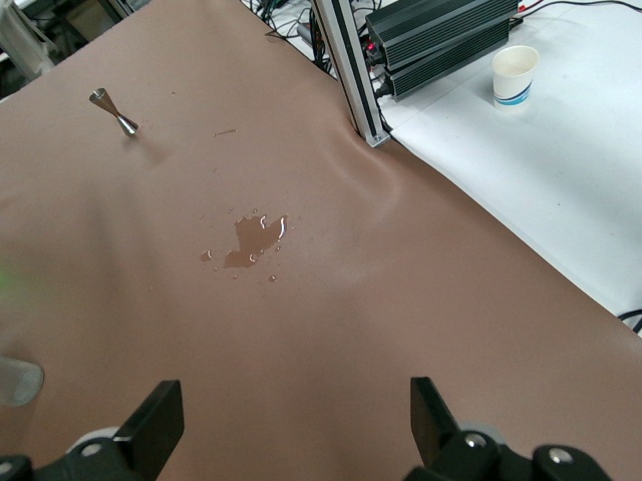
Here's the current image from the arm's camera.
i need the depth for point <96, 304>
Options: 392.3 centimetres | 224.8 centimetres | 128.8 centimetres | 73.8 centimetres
73.8 centimetres
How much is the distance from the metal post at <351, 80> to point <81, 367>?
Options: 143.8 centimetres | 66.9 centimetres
66.9 centimetres
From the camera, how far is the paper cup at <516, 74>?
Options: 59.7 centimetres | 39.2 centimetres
59.7 centimetres
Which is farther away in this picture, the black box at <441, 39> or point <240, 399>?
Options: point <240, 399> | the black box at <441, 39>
the black box at <441, 39>
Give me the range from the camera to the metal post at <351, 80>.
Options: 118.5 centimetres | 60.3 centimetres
60.3 centimetres
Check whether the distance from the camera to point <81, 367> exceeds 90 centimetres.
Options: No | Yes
No
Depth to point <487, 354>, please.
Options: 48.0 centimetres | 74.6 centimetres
48.0 centimetres
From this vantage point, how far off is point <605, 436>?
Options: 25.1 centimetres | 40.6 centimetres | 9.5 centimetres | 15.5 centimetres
40.6 centimetres
